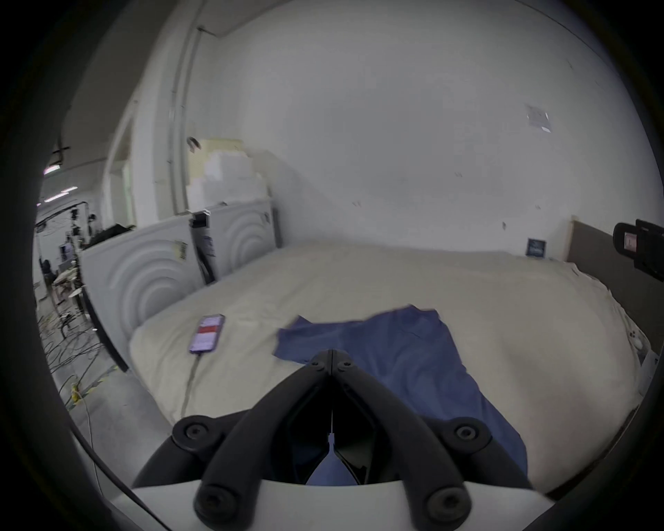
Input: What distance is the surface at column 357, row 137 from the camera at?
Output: roughly 1.062 m
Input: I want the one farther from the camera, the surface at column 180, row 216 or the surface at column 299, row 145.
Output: the surface at column 299, row 145
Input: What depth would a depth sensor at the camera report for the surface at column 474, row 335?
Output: roughly 0.397 m
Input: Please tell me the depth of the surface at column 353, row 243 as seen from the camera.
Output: roughly 1.272 m
